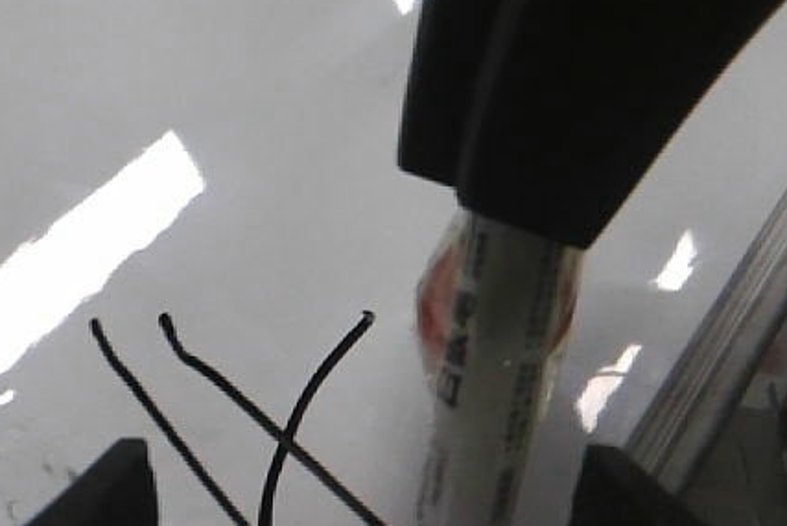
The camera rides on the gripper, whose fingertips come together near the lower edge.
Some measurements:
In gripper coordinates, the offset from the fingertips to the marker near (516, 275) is 2.3 cm to the right, 2.2 cm up and 2.3 cm forward.
